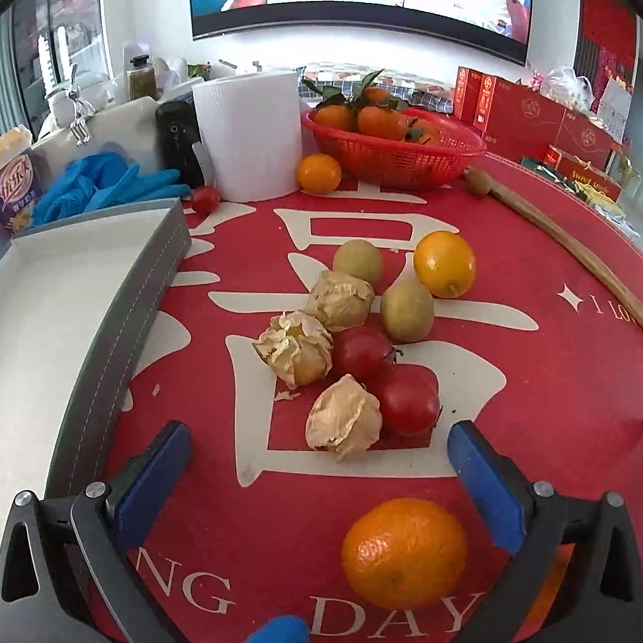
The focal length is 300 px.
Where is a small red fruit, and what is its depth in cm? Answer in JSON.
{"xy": [363, 351], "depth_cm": 11.3}
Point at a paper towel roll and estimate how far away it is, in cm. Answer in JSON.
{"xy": [247, 116], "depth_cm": 15.6}
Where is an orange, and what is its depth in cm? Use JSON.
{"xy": [404, 554], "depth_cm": 6.3}
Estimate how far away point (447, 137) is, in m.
0.24
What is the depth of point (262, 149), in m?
0.18
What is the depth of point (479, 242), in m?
0.18
